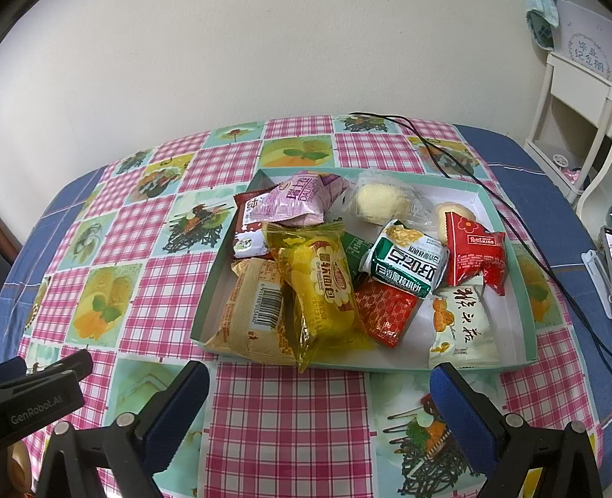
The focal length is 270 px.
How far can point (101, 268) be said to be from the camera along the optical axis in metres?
0.297

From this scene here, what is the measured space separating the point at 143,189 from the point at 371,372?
1.485 feet

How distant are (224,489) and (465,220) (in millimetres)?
307

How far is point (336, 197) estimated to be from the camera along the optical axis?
27.0cm

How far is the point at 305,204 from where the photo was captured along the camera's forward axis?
217 mm

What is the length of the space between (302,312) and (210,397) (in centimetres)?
11.1

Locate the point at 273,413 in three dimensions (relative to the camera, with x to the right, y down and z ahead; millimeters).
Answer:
(-26, 123, 173)

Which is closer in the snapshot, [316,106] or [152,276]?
[152,276]

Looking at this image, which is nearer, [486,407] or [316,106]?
[486,407]

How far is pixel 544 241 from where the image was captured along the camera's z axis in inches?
10.17

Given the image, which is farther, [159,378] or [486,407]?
[159,378]

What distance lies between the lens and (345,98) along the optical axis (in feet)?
1.561

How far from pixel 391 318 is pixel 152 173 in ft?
1.560

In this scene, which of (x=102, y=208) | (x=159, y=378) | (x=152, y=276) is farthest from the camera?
(x=102, y=208)

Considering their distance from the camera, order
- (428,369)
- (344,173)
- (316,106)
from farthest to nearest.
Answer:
(316,106), (344,173), (428,369)

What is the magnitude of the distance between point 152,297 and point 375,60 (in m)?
0.542

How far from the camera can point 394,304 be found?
8.33 inches

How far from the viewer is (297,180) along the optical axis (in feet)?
0.786

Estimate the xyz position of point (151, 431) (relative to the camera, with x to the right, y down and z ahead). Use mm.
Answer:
(-40, 44, 47)

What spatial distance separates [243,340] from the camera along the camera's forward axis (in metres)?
0.171

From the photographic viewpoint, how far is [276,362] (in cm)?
17.3

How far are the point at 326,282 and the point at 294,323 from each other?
0.113 ft

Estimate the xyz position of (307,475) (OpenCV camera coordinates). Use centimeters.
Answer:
(-0.1, 15.4, 13.5)
